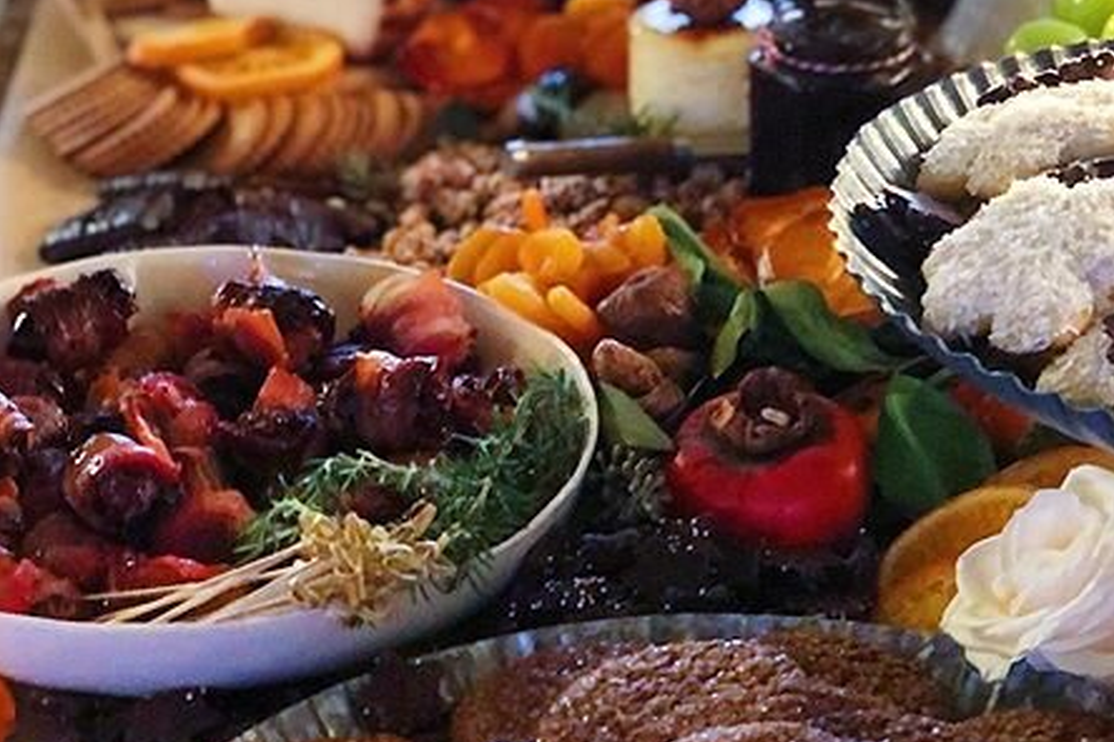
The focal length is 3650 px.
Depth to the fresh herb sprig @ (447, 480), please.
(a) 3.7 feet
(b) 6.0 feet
a
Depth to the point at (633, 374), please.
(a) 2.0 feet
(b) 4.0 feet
b
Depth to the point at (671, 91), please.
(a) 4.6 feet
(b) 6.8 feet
a
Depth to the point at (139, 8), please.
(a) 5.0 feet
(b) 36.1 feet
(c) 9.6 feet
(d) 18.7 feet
a
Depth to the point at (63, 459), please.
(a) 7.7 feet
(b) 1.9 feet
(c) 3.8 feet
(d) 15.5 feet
c
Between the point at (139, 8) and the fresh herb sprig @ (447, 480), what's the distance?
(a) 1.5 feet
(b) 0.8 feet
a
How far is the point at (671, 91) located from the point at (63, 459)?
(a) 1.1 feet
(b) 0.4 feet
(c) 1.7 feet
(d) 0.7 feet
a
